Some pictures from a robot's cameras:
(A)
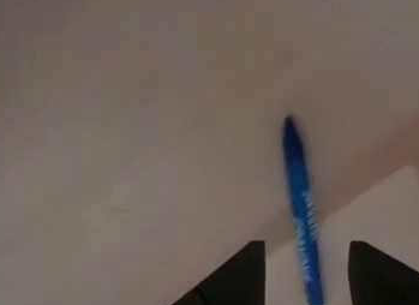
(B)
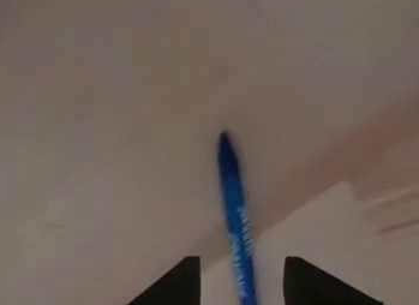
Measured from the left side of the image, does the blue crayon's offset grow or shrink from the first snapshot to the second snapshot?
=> shrink
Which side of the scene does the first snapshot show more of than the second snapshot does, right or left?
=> left
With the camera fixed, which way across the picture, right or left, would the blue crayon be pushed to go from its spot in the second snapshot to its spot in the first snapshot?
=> right
